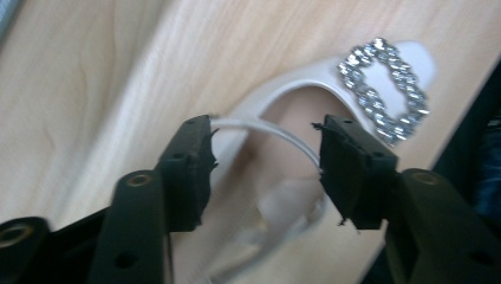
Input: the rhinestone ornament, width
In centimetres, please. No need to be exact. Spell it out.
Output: Four centimetres.
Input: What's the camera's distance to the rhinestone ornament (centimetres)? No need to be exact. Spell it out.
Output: Nineteen centimetres.
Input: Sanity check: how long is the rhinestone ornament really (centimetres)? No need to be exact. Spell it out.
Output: Seven centimetres.
